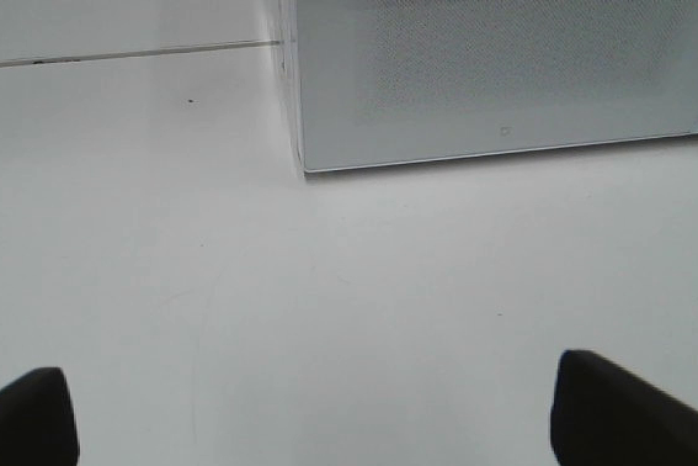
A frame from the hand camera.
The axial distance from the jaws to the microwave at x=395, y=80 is 0.388 meters.
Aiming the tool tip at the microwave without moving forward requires 0.067 meters to the right and 0.041 meters up.
